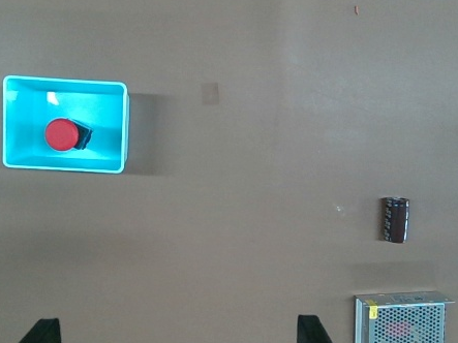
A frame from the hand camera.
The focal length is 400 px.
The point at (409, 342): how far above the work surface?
It's 3.3 cm up.

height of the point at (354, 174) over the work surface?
Its height is 0.0 cm.

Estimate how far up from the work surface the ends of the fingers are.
I'd estimate 39.9 cm.

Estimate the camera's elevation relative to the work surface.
The camera is at 55.5 cm.

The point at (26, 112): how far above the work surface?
Its height is 1.9 cm.

